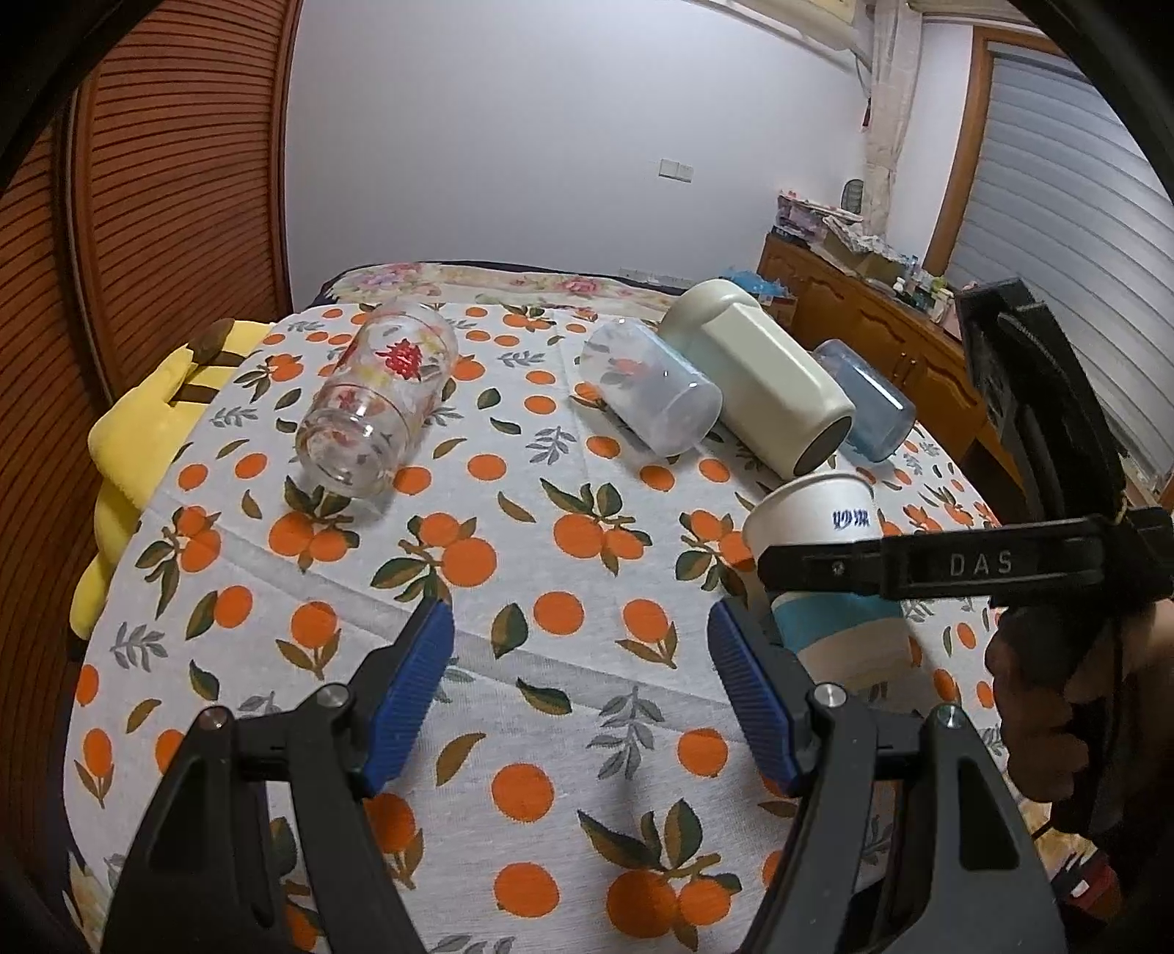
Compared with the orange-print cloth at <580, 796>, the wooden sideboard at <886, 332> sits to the right in the photo.
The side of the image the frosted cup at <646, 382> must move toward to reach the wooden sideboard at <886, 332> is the right.
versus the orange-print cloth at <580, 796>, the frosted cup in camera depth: farther
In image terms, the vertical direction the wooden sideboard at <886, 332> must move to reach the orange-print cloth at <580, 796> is down.
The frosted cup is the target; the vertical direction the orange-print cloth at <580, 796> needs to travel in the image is up.
